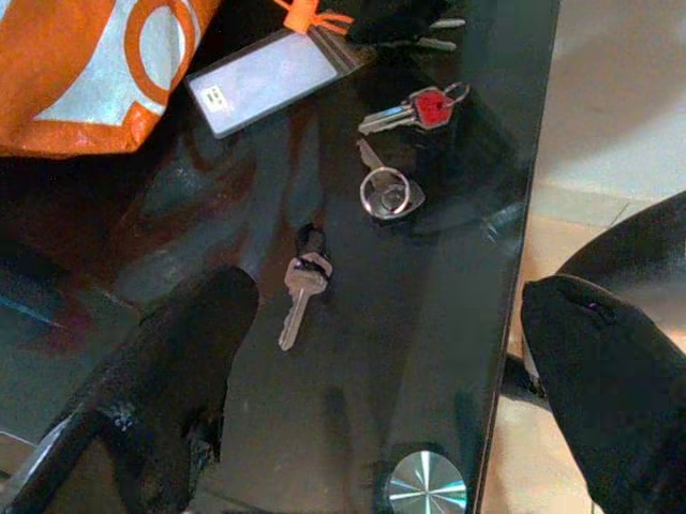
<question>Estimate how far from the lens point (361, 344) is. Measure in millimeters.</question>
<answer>about 204 mm</answer>
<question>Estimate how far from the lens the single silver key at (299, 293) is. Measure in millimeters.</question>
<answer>about 214 mm</answer>
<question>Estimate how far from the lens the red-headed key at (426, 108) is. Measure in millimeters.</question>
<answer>about 239 mm</answer>
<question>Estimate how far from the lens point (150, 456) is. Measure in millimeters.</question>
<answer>about 61 mm</answer>
